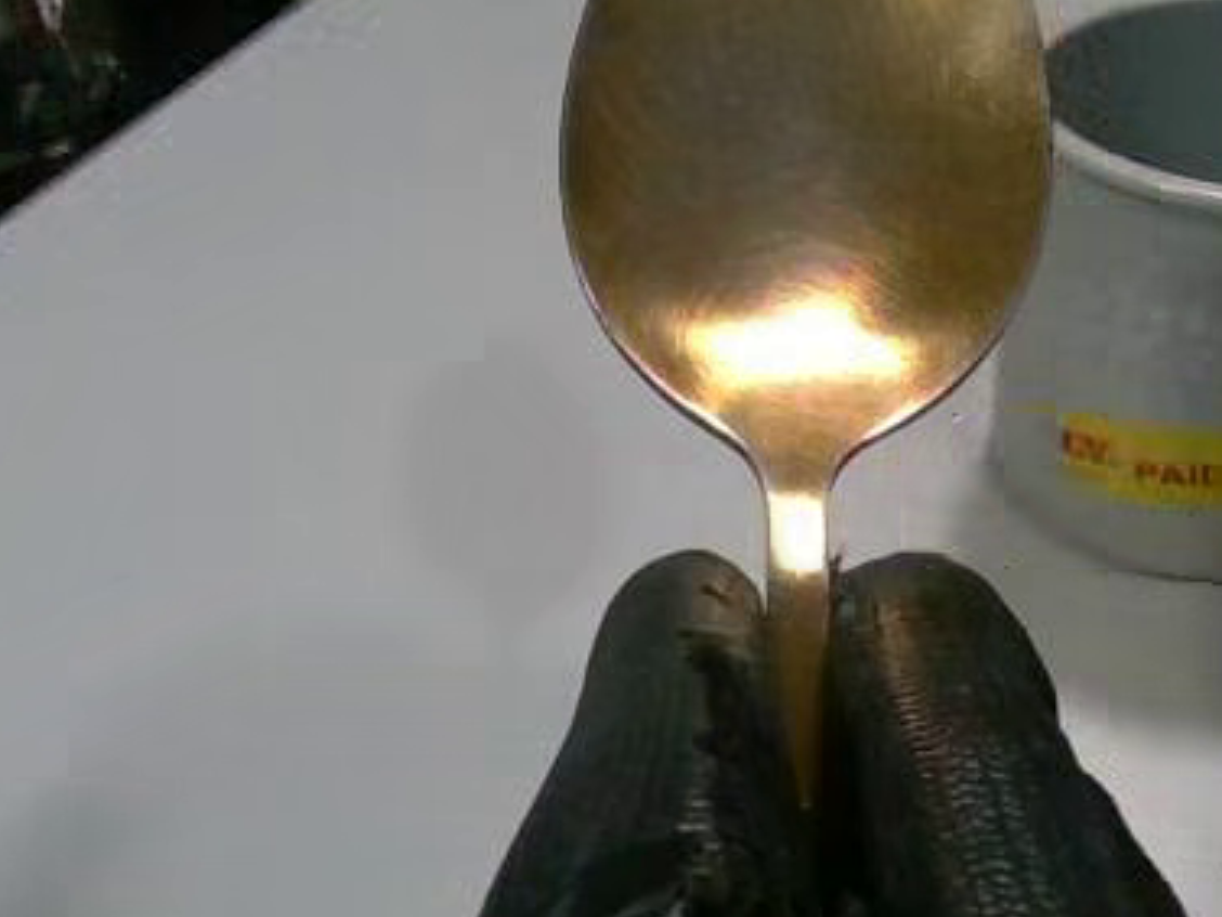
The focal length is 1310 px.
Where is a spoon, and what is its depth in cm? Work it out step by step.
Pixel: (804, 112)
Edges: (563, 172), (989, 343)
Span in pixels = sqrt((989 - 563)**2 + (343 - 172)**2) = 459 px
Actual span ~ 4.3 cm
Distance = focal length * actual span / span in pixels = 1310 * 4.3 / 459 = 12.3 cm
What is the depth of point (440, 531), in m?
0.262
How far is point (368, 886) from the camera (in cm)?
20.4
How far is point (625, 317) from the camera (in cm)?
12.1
